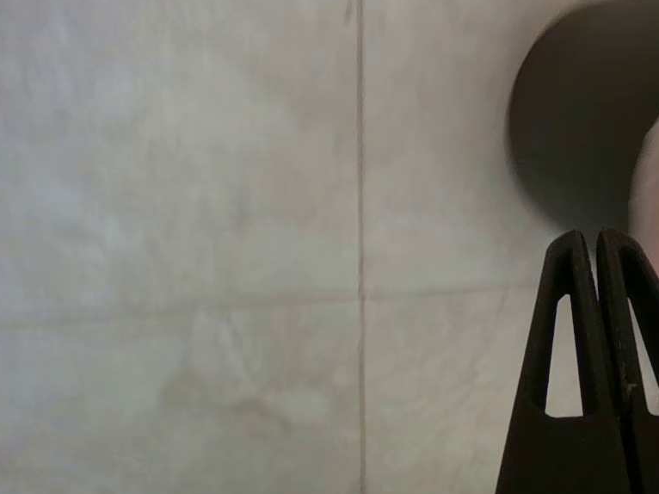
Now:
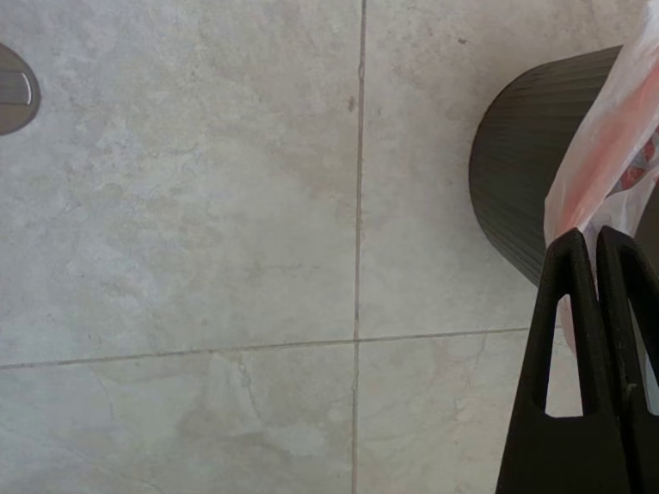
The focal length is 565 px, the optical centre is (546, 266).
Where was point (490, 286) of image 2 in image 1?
[512, 233]
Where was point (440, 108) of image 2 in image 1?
[454, 19]
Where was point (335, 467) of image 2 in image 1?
[342, 435]
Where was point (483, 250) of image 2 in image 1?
[505, 192]
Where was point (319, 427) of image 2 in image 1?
[322, 392]
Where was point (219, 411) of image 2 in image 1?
[208, 376]
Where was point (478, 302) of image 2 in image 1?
[499, 252]
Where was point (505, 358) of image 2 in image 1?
[528, 314]
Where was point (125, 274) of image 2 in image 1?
[83, 217]
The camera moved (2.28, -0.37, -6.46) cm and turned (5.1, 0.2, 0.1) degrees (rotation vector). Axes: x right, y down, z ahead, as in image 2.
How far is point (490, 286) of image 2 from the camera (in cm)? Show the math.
In image 1: (512, 233)
Lens distortion: small
Corrected for the turn = (512, 233) rotated by (-5.1, -0.2, -0.1) degrees = (510, 283)
Parallax in x = 510 - 490 = 20 px
Pixels from centre = 510 - 546 = -36 px
Depth = (focal length * move right - pixels from centre * move ahead) / parallax = (565 * 2.28 - (-36) * (-6.46)) / 20 = (1288.2 - 232.56) / 20 = 1055.64 / 20 = 52.8 cm
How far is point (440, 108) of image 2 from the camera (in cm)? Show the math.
In image 1: (454, 19)
Lens distortion: small
Corrected for the turn = (454, 19) rotated by (-5.1, -0.2, -0.1) degrees = (455, 77)
Parallax in y = 77 - 108 = -31 px
Pixels from centre = 77 - 266 = -189 px
Depth = (focal length * move down - pixels from centre * move ahead) / parallax = (565 * (-0.37) - (-189) * (-6.46)) / (-31) = (-209.05 - 1220.94) / (-31) = -1429.99 / (-31) = 46.1 cm
